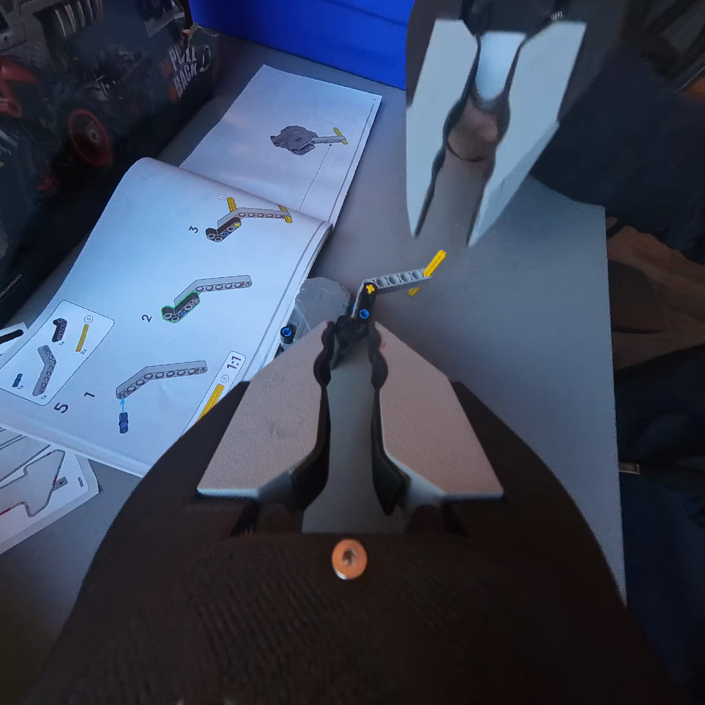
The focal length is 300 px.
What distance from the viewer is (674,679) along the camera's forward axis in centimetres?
17.7

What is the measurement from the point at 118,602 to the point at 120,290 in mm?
179

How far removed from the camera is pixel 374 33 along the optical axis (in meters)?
0.290

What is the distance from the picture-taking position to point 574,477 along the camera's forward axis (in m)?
0.176

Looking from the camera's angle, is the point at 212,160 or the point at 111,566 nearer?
the point at 111,566

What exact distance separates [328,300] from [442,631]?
0.150 m

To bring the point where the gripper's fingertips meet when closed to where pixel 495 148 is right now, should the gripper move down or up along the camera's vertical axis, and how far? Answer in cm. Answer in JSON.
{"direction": "up", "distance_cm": 8.6}

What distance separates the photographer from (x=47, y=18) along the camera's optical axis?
14.4 centimetres

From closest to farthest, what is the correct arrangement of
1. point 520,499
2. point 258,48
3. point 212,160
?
point 520,499
point 212,160
point 258,48

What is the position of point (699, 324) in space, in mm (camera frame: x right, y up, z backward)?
(1528, 122, -1304)

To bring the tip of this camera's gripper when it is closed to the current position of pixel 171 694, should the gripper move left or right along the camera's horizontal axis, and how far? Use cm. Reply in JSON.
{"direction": "left", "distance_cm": 2.3}

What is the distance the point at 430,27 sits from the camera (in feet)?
0.490

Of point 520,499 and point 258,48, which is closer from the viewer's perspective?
point 520,499

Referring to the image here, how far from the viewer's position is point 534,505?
61mm

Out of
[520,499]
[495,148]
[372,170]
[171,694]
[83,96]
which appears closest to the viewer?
[171,694]

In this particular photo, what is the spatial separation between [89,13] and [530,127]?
24.0 cm

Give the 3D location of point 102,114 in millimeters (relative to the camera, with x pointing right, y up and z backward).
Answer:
(-154, 146, -182)

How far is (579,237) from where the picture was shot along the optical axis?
0.876 ft

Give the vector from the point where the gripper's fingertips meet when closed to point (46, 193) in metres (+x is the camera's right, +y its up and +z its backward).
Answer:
(-0.170, 0.074, -0.013)

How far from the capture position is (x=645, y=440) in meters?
0.242

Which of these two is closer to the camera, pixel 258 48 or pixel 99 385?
pixel 99 385

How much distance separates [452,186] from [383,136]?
0.283 ft

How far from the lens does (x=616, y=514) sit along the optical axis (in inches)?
6.69

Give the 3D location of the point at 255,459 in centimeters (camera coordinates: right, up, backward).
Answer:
(-2.3, -2.5, -7.0)

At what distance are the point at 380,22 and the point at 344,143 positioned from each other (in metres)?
0.127

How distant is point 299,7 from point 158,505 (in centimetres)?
43.1

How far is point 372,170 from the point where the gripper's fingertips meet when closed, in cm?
18.6
